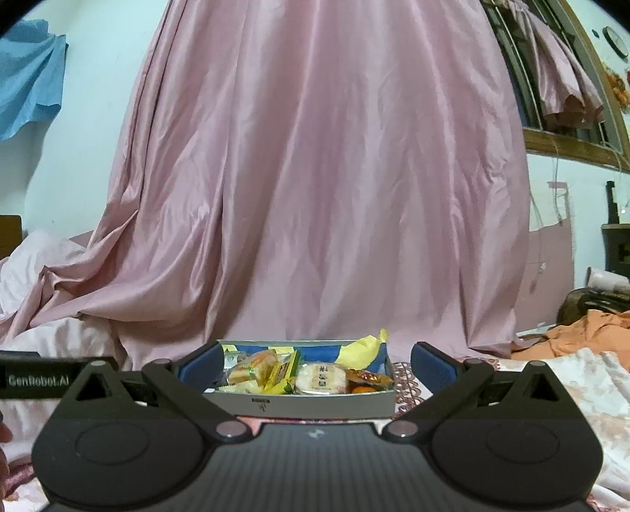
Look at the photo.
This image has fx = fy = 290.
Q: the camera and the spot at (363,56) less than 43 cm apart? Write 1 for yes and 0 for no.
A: 0
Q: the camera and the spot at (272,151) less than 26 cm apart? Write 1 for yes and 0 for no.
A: 0
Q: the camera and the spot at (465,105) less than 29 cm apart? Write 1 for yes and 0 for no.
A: 0
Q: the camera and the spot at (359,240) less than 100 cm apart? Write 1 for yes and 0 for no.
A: 1
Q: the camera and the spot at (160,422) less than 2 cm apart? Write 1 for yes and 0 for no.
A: 0
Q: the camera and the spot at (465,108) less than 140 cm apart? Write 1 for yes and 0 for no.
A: 1
